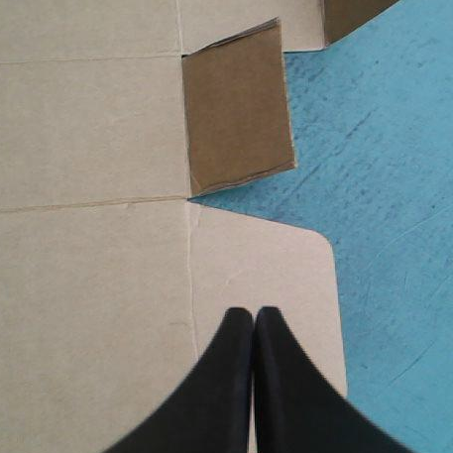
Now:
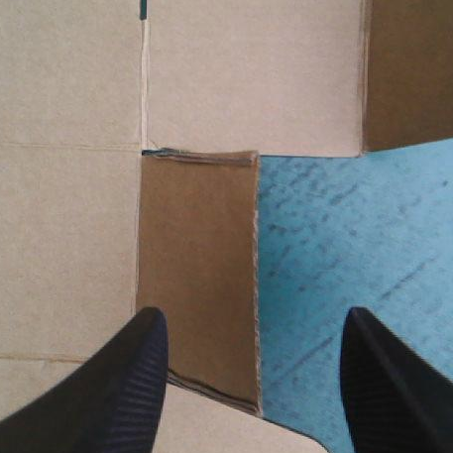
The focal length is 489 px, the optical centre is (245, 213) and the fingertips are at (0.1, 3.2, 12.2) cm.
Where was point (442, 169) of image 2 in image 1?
[374, 53]
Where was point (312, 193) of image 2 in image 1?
[296, 75]
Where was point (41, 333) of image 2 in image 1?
[123, 184]
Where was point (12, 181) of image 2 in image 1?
[90, 83]
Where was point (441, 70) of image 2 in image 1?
out of view
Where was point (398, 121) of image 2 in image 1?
[347, 16]
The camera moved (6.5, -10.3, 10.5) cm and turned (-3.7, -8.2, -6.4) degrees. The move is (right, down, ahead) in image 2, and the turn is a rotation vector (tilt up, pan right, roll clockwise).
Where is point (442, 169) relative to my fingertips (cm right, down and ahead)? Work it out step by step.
In image 1: (374, 53)
Lens distortion: small
Corrected for the turn = (374, 53) rotated by (3.7, 8.2, 6.4) degrees = (477, 28)
Shift in y = 28 - 169 = -141 px
Pixels from centre = 28 - 213 = -185 px
Depth = (focal length * move down - pixels from centre * move ahead) / shift = (489 * (-10.3) - (-185) * 10.5) / (-141) = (-5036.7 - (-1942.5)) / (-141) = -3094.2 / (-141) = 21.9 cm
Right of the camera = (x - centre x) * depth / focal length = (442 - 245) * 21.9 / 489 = 8.8 cm
Down from the camera = (y - centre y) * depth / focal length = (169 - 213) * 21.9 / 489 = -2.0 cm
Offset = (right, down, depth) - fingertips = (8.8, -2.0, 21.9) - (0.1, 3.2, 12.2) = (8.7, -5.2, 9.7) cm
Between the fingers? no
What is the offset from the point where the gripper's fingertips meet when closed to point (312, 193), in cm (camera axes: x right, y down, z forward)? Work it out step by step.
In image 1: (296, 75)
Lens distortion: small
Corrected for the turn = (296, 75) rotated by (3.7, 8.2, 6.4) degrees = (388, 47)
Shift in y = 47 - 193 = -146 px
Pixels from centre = 47 - 213 = -166 px
Depth = (focal length * move down - pixels from centre * move ahead) / shift = (489 * (-10.3) - (-166) * 10.5) / (-146) = (-5036.7 - (-1743)) / (-146) = -3293.7 / (-146) = 22.6 cm
Right of the camera = (x - centre x) * depth / focal length = (312 - 245) * 22.6 / 489 = 3.1 cm
Down from the camera = (y - centre y) * depth / focal length = (193 - 213) * 22.6 / 489 = -0.9 cm
Offset = (right, down, depth) - fingertips = (3.1, -0.9, 22.6) - (0.1, 3.2, 12.2) = (3.0, -4.1, 10.4) cm
Between the fingers? no
